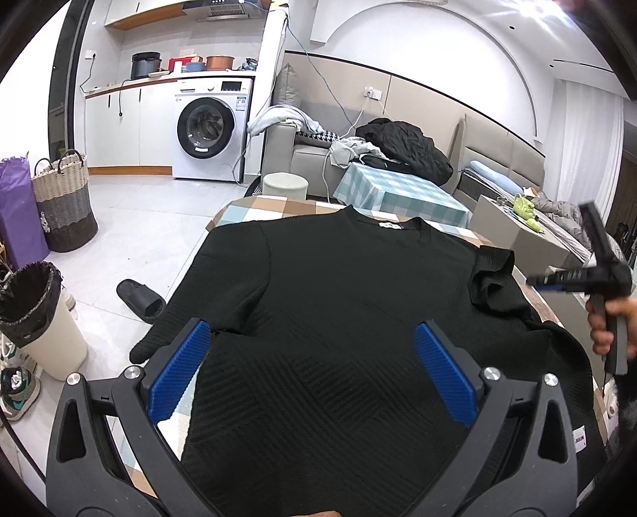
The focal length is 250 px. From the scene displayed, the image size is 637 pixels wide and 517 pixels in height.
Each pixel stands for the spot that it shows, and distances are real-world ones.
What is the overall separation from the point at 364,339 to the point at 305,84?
305.3cm

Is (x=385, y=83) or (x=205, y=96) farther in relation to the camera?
(x=385, y=83)

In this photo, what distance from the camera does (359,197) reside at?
161.6cm

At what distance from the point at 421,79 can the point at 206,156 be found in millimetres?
2998

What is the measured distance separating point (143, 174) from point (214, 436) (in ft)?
9.924

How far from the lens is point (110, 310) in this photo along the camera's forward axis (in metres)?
0.825

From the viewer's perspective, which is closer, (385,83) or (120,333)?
(120,333)

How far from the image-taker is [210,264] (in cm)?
36.2

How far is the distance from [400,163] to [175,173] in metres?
2.290

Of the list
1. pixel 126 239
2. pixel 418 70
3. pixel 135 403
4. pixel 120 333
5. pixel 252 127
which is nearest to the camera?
pixel 135 403

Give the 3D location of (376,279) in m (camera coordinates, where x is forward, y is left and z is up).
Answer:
(0.404, -0.116, -0.046)

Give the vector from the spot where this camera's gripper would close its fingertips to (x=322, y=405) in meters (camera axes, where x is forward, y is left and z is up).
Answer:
(0.079, -0.015, -0.116)

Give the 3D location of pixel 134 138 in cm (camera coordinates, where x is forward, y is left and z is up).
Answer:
(207.6, 196.5, 129.9)

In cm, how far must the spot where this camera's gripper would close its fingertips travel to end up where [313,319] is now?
18.1

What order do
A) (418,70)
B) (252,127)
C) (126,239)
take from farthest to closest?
1. (418,70)
2. (252,127)
3. (126,239)

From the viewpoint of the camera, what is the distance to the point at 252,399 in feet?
0.648

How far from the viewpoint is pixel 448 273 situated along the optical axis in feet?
1.516

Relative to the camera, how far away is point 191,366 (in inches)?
3.68

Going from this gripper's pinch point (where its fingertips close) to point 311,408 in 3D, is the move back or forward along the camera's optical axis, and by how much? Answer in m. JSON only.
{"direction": "forward", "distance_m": 0.075}

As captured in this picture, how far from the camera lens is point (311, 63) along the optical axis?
2361 mm

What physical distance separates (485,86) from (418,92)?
1.431m

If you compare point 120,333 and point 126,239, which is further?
point 126,239

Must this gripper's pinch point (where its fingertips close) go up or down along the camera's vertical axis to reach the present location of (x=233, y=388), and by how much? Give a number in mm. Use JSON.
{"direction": "down", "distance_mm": 91}

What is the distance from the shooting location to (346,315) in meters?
0.321

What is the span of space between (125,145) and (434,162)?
345.8 cm

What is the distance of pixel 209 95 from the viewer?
6.218 feet

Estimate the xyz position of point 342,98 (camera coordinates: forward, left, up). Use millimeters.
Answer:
(2639, -433, 1924)
